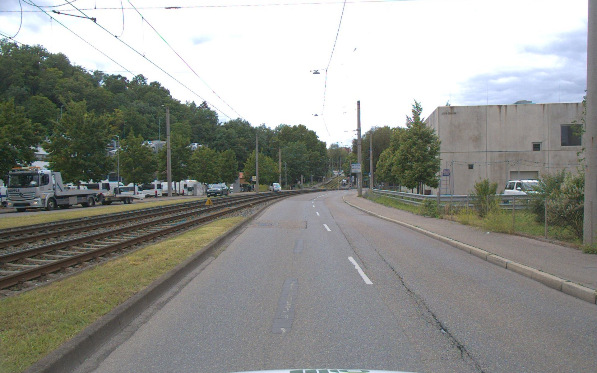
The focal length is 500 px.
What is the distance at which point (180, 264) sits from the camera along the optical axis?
8661 mm

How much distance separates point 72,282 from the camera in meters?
7.23

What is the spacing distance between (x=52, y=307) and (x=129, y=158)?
55.1 m

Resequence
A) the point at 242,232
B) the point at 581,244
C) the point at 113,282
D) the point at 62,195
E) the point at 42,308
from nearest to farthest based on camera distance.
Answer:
the point at 42,308 < the point at 113,282 < the point at 581,244 < the point at 242,232 < the point at 62,195

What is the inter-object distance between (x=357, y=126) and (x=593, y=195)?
161 feet

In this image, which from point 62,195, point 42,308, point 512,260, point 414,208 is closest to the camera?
point 42,308

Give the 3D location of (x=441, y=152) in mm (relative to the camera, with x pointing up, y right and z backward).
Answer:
(2196, 10220, -37181)

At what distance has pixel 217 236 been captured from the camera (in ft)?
42.9

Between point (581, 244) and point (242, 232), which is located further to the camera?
point (242, 232)

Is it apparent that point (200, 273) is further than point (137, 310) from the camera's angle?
Yes

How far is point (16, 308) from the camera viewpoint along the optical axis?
5.62 m

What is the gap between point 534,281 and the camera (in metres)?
8.58

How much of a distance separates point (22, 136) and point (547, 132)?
132 feet

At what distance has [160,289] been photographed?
668 cm

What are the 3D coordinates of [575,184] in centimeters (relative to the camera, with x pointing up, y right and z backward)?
(-3, 754, -1390)

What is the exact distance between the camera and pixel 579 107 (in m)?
40.7

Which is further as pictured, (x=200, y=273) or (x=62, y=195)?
(x=62, y=195)

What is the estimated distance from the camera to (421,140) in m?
36.4

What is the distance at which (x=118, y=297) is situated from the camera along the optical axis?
605cm

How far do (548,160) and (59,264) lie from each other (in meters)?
39.7

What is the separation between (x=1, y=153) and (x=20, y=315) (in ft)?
113

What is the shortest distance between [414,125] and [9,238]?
28.3 meters

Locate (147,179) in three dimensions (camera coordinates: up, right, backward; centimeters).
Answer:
(47, -1820, -5847)
